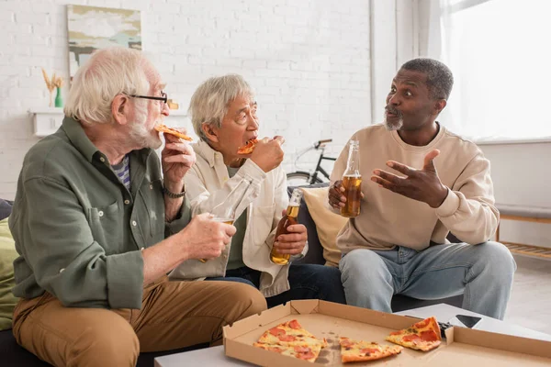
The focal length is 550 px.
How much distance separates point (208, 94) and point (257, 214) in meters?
0.53

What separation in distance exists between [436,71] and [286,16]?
4.46 meters

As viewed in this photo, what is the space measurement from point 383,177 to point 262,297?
0.61 meters

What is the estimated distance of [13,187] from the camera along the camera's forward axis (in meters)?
5.16

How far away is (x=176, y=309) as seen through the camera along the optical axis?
1.60 m

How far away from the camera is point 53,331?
1.30 meters

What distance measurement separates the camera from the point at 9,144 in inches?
203

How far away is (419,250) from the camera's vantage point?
216cm

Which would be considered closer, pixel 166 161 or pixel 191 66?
pixel 166 161

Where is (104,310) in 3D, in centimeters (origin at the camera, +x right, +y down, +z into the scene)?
(-41, 30, 132)

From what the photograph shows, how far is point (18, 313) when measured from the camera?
1.47 meters

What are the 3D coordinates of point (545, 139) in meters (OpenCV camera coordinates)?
(2.43, -0.39, 4.97)

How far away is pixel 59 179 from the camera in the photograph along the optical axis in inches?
54.2

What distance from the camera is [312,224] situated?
8.30 ft

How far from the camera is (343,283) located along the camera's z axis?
2.01m

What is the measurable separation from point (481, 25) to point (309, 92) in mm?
2010

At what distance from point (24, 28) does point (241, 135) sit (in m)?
4.02

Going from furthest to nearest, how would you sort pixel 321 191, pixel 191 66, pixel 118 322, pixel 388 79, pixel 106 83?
pixel 388 79
pixel 191 66
pixel 321 191
pixel 106 83
pixel 118 322

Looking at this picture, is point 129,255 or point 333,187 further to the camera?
point 333,187

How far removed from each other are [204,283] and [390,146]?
1.02m

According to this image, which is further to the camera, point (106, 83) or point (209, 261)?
point (209, 261)

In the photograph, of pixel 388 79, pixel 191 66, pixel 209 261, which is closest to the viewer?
pixel 209 261

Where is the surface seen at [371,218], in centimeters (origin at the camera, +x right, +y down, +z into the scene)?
(38, 14, 219)
